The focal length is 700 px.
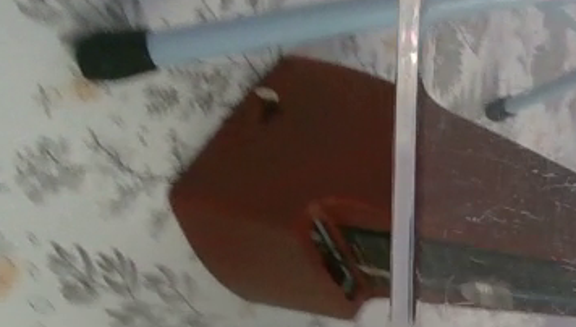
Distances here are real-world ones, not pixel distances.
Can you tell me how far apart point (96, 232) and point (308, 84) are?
11.6 cm

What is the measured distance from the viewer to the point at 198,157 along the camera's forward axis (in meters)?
0.32

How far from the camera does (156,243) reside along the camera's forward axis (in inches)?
12.50

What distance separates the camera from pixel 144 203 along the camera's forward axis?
1.011 ft

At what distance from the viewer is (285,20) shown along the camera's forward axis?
256 mm

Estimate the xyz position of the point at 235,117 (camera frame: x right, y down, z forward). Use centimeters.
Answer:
(-2.3, -2.1, 33.3)

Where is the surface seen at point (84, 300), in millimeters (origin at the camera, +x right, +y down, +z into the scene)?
(-81, 56, 294)

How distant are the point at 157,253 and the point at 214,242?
0.082ft

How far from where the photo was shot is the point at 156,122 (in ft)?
1.00

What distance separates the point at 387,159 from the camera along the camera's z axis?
0.953ft

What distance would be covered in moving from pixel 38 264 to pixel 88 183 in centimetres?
3.5

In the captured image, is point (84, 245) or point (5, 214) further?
point (84, 245)

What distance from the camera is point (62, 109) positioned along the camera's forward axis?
271mm

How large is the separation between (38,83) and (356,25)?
114 millimetres

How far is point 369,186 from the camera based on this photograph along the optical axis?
0.28m

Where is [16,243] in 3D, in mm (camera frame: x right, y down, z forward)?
(-96, 29, 267)

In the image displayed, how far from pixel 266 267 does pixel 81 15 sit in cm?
12.9

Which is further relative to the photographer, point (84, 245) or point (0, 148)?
point (84, 245)

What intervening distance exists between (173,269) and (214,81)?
8.7 cm

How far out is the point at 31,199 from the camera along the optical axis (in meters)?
0.27
